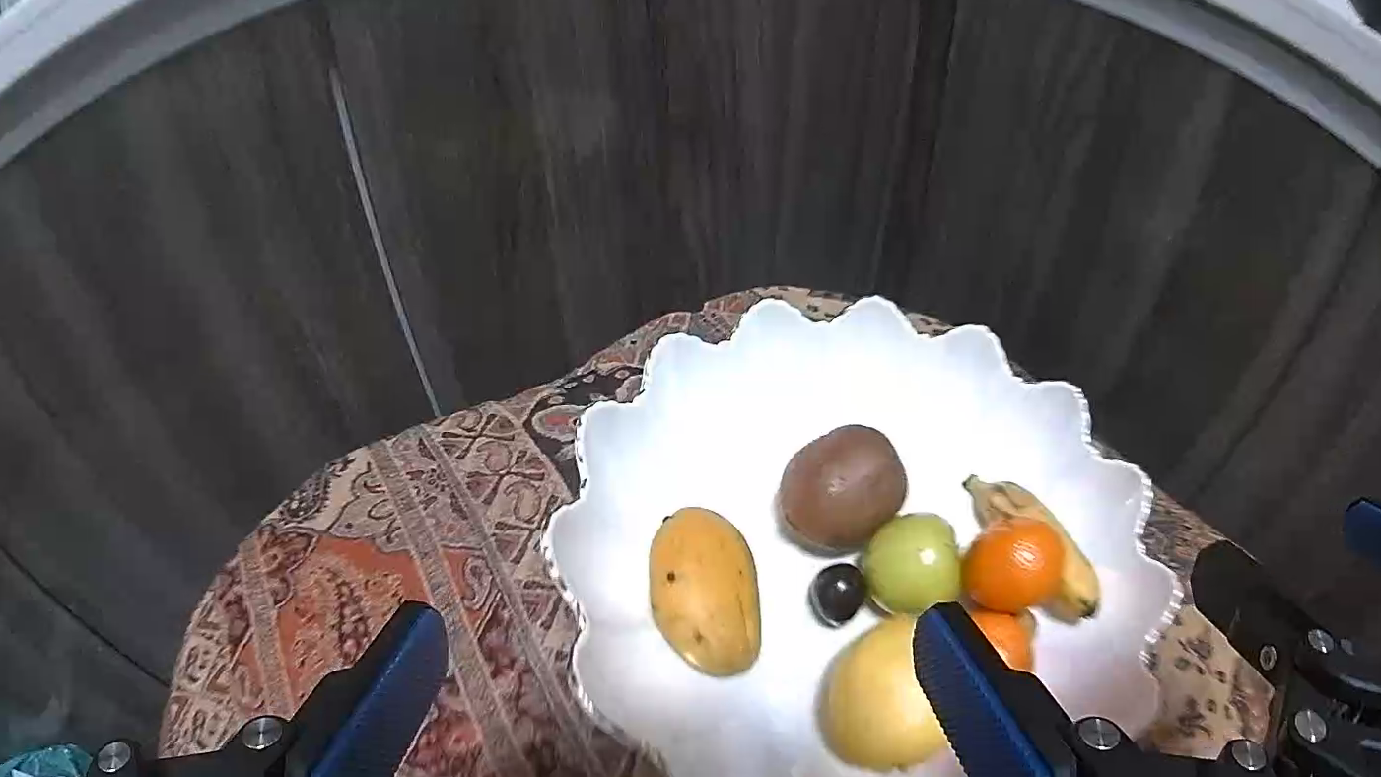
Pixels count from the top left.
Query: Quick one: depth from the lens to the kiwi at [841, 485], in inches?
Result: 10 inches.
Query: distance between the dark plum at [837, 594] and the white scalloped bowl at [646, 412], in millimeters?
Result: 123 millimeters.
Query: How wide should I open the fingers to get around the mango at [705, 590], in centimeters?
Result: 5 centimeters.
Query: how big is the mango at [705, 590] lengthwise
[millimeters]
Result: 72 millimeters.
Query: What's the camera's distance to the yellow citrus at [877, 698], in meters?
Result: 0.20 meters.
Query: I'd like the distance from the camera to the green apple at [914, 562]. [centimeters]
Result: 24 centimeters.
